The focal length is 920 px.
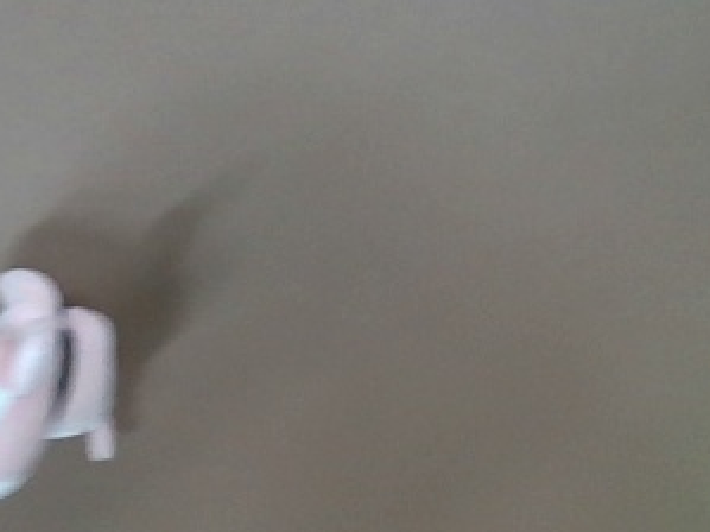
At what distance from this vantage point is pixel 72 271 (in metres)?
0.615

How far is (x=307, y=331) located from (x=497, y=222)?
0.147 m

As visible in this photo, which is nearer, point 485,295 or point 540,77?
point 540,77

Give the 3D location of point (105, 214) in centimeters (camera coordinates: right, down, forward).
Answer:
(-16.8, -3.4, 60.3)

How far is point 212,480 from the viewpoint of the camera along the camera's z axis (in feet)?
2.239

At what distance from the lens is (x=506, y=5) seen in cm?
57.5

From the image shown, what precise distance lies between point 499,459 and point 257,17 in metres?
0.359

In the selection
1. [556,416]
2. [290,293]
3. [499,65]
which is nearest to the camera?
[499,65]

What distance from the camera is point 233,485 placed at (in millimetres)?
685

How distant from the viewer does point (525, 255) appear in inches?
25.01

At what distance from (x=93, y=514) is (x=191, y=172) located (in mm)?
284

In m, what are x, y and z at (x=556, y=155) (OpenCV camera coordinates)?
(0.126, -0.070, 0.612)

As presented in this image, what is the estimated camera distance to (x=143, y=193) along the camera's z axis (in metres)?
0.600

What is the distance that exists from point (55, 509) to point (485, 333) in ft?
1.143

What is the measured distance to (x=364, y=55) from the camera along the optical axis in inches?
22.81

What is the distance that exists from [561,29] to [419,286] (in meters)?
0.186

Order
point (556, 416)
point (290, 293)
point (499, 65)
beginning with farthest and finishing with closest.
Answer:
point (556, 416)
point (290, 293)
point (499, 65)

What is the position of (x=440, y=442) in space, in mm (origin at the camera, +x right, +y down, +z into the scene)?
(60, 128, 683)

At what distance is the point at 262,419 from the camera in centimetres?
66.6

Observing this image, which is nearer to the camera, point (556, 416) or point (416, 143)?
point (416, 143)

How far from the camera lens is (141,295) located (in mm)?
626

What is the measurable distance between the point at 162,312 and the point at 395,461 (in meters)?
0.204
